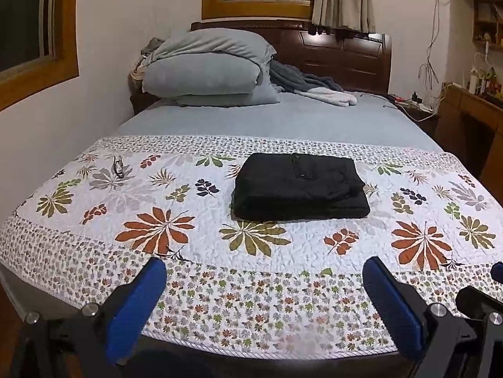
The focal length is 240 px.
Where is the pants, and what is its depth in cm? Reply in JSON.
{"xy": [300, 187], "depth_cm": 55.4}
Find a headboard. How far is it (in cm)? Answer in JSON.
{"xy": [345, 54], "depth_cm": 178.3}
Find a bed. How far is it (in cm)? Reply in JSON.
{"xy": [275, 124], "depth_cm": 110.0}
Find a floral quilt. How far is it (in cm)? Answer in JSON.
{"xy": [169, 234], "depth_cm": 48.5}
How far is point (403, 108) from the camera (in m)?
1.770
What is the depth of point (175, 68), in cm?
117.0
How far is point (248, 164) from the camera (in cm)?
64.2
